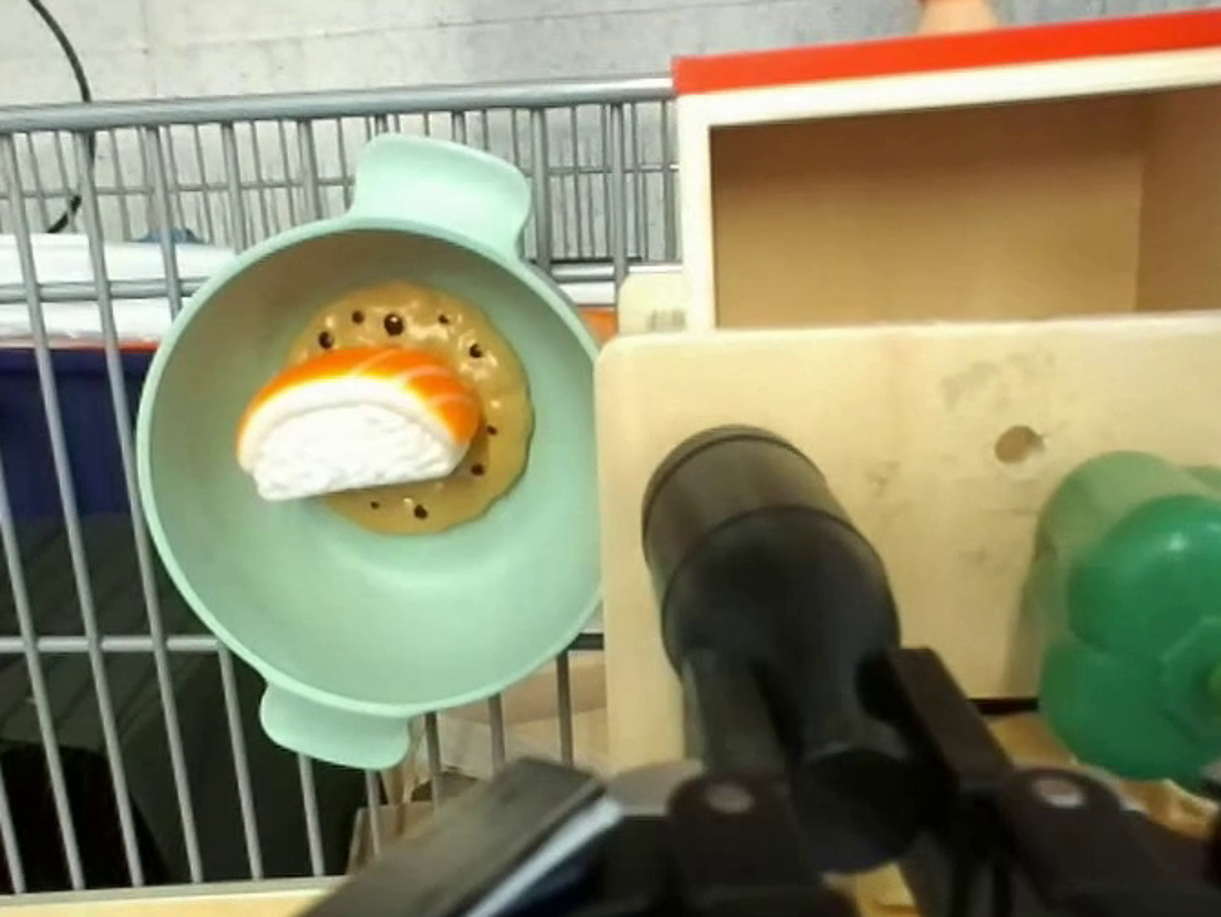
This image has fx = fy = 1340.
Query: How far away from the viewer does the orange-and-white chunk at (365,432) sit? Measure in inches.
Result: 12.3 inches
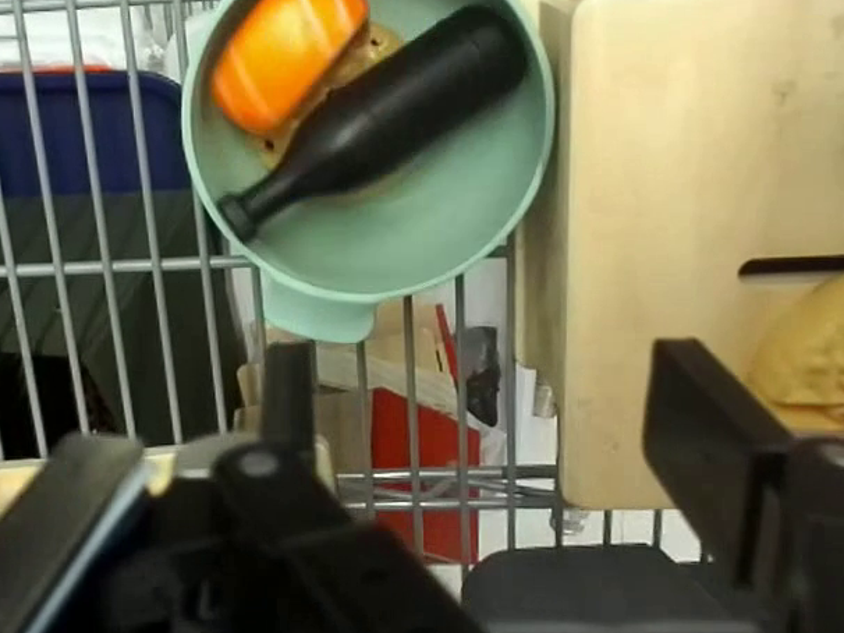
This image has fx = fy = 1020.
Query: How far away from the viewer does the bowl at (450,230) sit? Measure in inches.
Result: 14.0 inches
